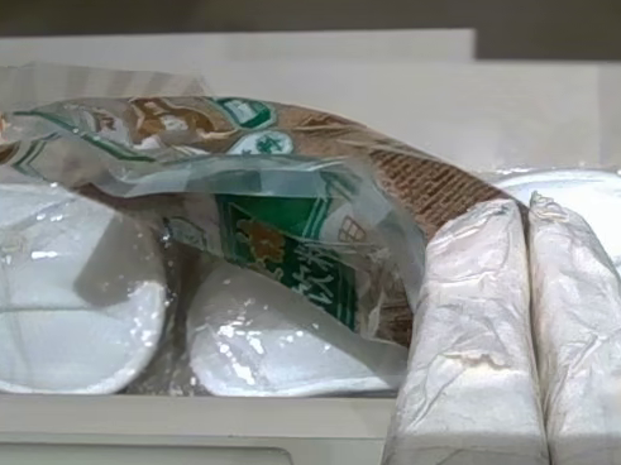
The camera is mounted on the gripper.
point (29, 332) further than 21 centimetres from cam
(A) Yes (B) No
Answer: (A)
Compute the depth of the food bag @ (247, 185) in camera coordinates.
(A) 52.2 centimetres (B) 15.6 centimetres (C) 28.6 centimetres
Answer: (C)
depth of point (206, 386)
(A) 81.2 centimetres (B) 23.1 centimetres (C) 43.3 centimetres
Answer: (C)
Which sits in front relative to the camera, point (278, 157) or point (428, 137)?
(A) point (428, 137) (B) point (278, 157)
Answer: (B)
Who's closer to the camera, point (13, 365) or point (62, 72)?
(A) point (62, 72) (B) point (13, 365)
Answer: (B)
